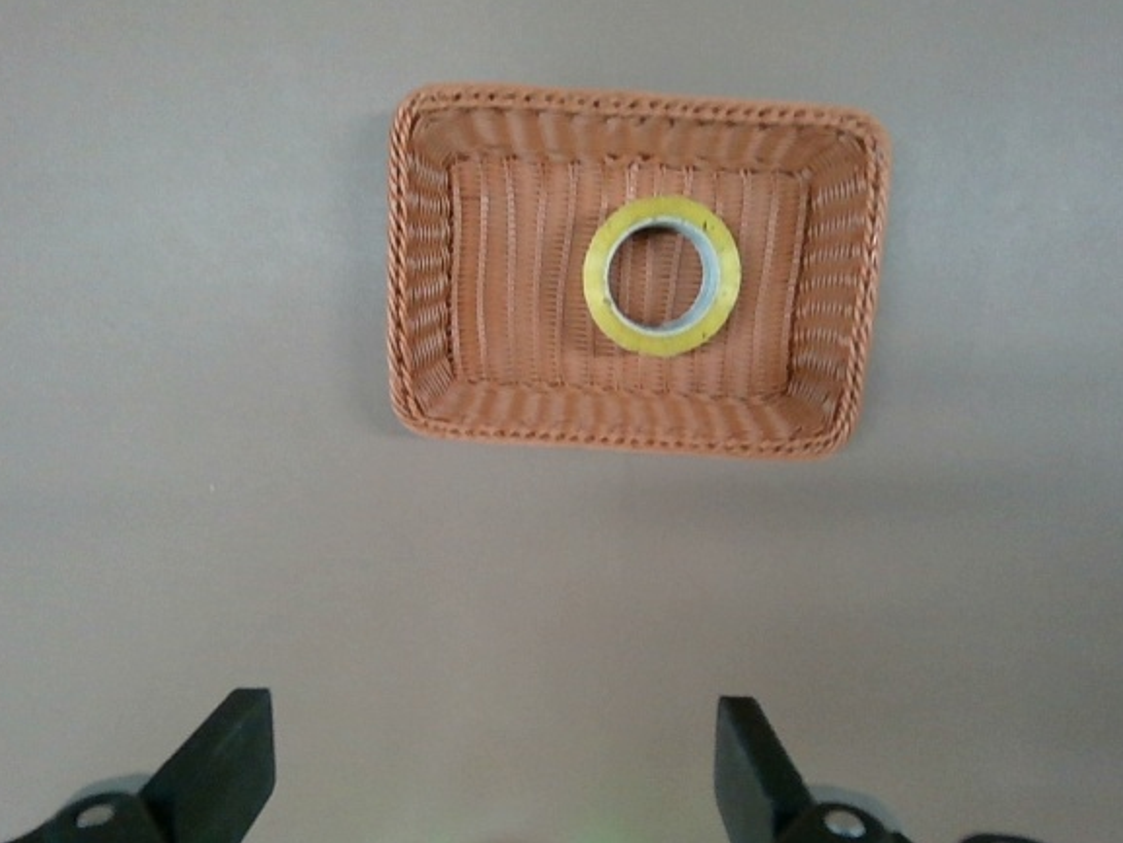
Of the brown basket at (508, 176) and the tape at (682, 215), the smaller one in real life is the tape.
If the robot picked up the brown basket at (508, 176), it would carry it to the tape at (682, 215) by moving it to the right in the frame.
